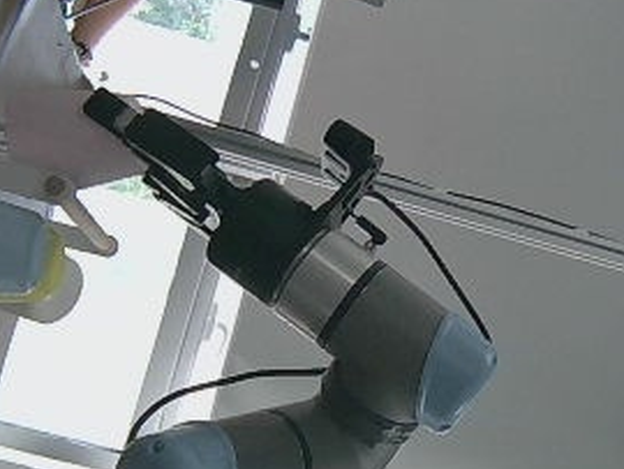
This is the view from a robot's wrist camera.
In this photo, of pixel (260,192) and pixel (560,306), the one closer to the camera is pixel (260,192).
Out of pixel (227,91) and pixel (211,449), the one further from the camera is pixel (227,91).
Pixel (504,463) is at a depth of 2.59 metres.
